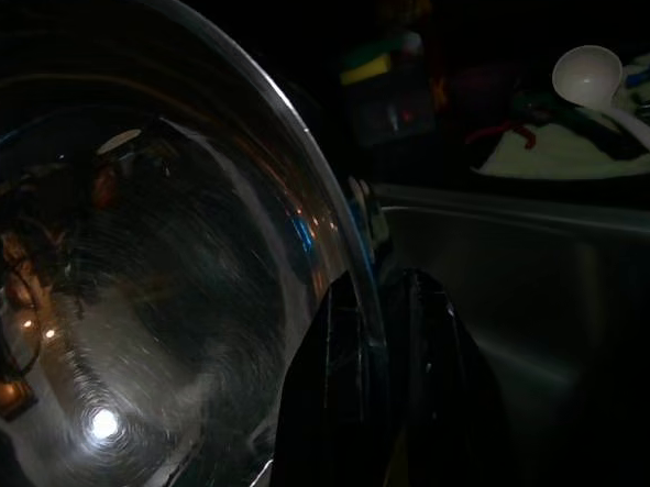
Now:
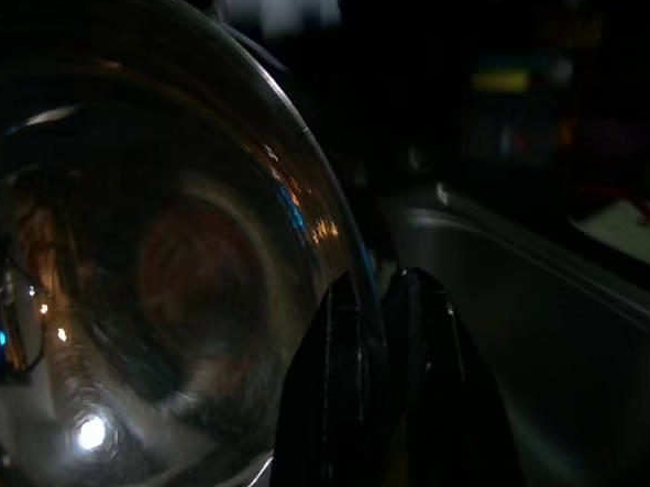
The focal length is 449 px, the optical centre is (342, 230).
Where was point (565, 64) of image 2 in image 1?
[413, 35]
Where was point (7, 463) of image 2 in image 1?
out of view
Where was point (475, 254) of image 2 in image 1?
[410, 229]
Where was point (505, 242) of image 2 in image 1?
[429, 208]
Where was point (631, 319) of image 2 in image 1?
[552, 229]
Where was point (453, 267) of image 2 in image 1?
[397, 248]
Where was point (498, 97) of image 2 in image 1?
[370, 85]
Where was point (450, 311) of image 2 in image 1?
on the gripper
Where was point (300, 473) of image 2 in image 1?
on the gripper
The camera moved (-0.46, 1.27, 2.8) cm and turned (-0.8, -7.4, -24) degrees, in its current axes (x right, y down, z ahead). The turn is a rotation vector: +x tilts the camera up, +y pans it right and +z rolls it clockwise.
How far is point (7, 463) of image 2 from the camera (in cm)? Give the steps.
Match in image 1: out of view, so can't triangulate
Depth by eye ~ 13.8 cm
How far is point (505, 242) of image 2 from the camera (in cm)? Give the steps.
Match in image 1: (429, 208)
Lens distortion: small
Without the rotation = (429, 208) rotated by (0.8, 7.4, 24) degrees = (492, 252)
Shift in x = 492 - 505 = -13 px
Pixels from centre = 492 - 342 = 150 px
Depth = (focal length * move right - pixels from centre * move ahead) / shift = (449 * (-0.46) - 150 * 2.8) / (-13) = (-206.54 - 420) / (-13) = -626.54 / (-13) = 48.2 cm
